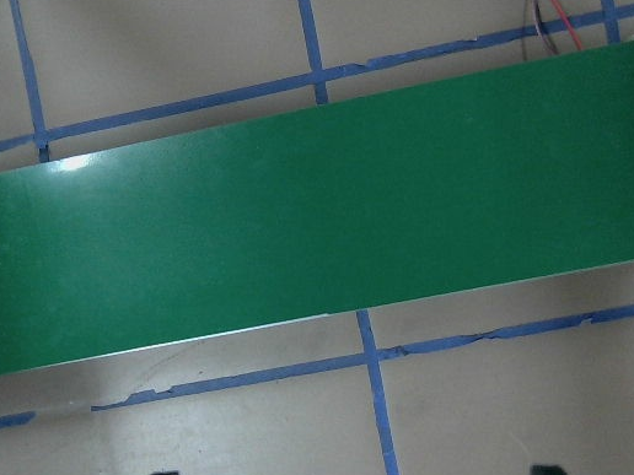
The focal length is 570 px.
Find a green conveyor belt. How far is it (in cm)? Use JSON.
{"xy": [553, 166], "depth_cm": 39.4}
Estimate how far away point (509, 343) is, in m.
0.478
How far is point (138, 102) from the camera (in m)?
0.476
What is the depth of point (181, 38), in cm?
47.0
